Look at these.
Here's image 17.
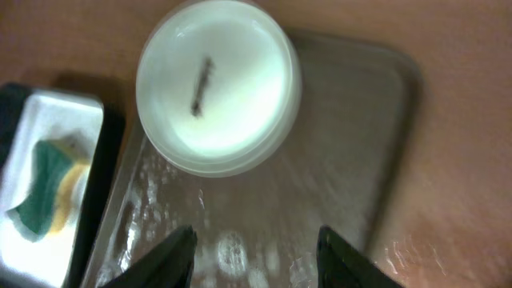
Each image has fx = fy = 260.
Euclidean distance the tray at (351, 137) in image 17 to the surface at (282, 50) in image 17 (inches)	4.8
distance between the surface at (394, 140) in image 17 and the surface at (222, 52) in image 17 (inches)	8.5
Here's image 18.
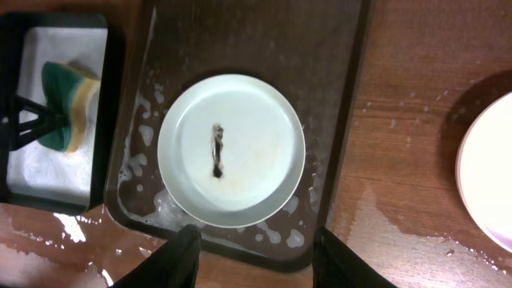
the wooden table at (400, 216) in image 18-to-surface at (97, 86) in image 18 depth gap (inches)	3.3
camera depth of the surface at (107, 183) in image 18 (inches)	14.4
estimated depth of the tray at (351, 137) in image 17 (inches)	10.6
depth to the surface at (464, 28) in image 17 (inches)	9.9
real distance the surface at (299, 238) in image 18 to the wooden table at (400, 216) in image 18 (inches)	4.7
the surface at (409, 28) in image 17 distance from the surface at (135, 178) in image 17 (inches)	14.1
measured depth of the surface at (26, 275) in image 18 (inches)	15.5
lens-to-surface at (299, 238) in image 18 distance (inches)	12.5
